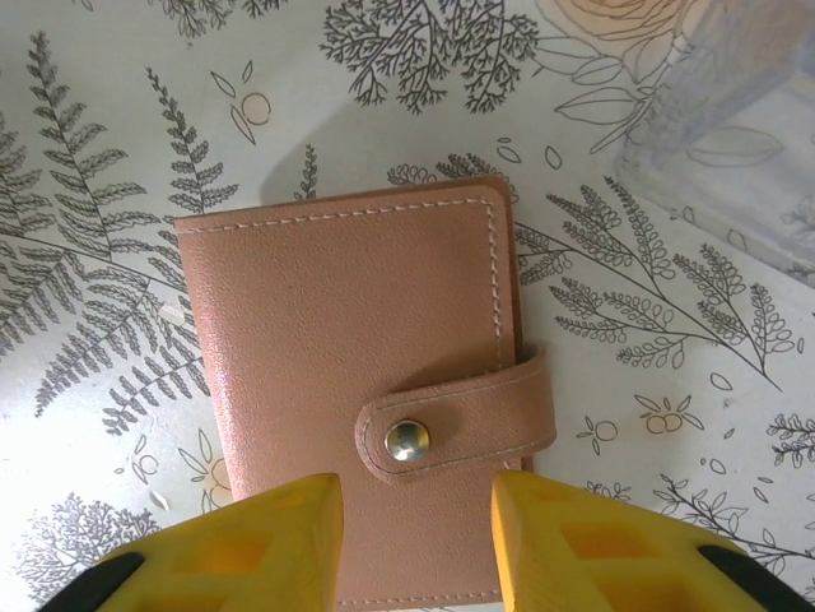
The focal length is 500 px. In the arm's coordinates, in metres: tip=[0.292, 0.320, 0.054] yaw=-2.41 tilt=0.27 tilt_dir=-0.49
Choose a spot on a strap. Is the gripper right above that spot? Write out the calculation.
Strap: pixel (497, 415)
Going straight down, the gripper lands at: (423, 453)
Offset right in the image ≈ 0.016 m
Offset up in the image ≈ 0.007 m
Image right, in the arm's axes = (cos(yaw), sin(yaw)) = (cos(-2.41), sin(-2.41)) = (-0.744, -0.668)
Image up, in the arm's axes = (-sin(yaw), cos(yaw)) = (0.668, -0.744)
Move = offset right · image right + offset up · image up = 0.016 · (-0.744, -0.668) + 0.007 · (0.668, -0.744) = (-0.007, -0.016) m
New position = tip + move = (0.292, 0.320) + (-0.007, -0.016) = (0.285, 0.304) m
Distance to move = √((-0.007)² + (-0.016)²) = 0.017 m
Lined up (within 0.02 m)? 0.017 < 0.02, so yes
